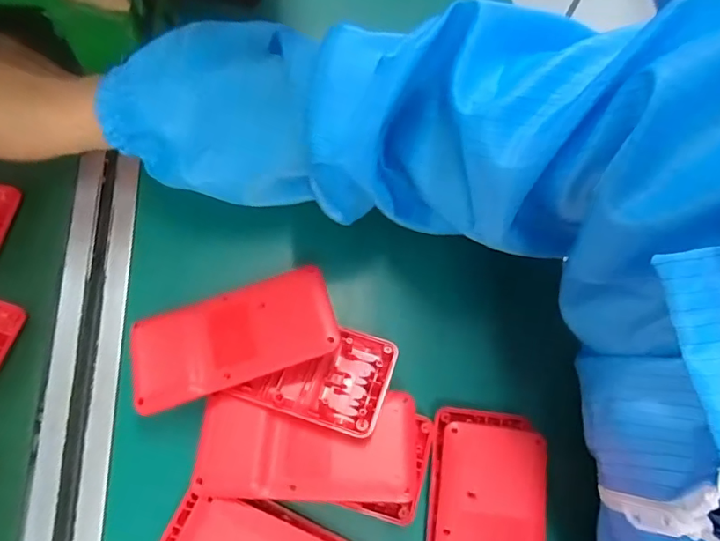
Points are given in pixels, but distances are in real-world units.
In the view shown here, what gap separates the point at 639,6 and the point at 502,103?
1.229m

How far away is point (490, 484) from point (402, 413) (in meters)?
0.063

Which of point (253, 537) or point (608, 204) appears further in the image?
point (253, 537)

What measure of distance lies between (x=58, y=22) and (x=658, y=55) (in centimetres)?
31.0

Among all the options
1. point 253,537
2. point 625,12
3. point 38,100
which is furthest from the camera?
point 625,12

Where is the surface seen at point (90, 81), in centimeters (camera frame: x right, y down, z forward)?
(-17.3, -12.1, 32.4)

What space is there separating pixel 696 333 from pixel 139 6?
0.320 metres

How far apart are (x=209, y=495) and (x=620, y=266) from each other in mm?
233

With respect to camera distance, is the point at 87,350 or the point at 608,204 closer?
the point at 608,204

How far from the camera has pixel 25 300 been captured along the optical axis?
1.035 ft

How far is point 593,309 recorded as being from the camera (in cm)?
26.2

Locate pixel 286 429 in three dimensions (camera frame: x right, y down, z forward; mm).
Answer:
(-41, 89, 283)

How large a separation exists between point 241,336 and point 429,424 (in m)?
0.126

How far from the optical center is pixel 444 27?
0.247 m

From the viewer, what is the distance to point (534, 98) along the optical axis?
0.730 ft

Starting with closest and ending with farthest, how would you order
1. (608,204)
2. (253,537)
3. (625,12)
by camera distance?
(608,204), (253,537), (625,12)

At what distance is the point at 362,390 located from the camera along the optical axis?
295mm

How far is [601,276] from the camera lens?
23.5 centimetres

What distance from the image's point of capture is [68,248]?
1.086 ft

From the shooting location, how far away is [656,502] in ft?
0.589

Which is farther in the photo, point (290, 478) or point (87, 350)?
point (87, 350)

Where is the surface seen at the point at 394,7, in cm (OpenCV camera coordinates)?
(8.4, -63.3, 121.6)

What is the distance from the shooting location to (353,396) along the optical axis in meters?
0.293
